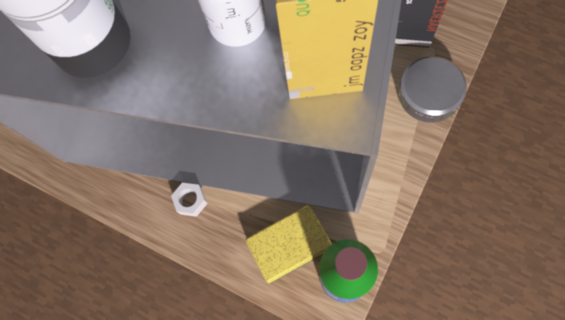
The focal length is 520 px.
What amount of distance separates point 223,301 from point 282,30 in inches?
49.80

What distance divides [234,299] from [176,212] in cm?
87.1

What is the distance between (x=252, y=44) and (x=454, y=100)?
0.320m

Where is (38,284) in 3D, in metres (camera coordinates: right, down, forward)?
(-0.726, 0.371, 1.558)

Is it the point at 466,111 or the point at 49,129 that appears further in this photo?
the point at 466,111

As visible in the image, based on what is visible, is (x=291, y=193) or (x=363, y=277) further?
(x=291, y=193)

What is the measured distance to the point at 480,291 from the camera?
1460 mm

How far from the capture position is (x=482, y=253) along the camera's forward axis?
1490mm

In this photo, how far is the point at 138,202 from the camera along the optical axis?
2.316 feet

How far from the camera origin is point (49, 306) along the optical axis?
60.48 inches

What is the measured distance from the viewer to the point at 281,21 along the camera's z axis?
1.120ft

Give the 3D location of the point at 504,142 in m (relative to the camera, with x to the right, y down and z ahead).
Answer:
(0.673, -0.053, 1.582)

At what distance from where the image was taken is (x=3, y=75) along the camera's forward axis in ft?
1.605

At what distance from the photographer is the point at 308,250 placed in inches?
25.14

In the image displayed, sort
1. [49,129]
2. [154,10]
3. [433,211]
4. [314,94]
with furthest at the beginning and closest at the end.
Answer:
[433,211], [49,129], [154,10], [314,94]

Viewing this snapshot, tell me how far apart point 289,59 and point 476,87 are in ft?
4.584

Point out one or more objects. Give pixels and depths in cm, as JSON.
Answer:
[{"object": "bottle", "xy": [348, 271], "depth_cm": 49.4}, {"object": "can", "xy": [432, 89], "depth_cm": 68.3}, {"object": "sponge", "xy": [288, 244], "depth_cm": 64.3}, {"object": "nut", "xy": [181, 194], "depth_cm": 68.8}]

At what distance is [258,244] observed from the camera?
25.41 inches
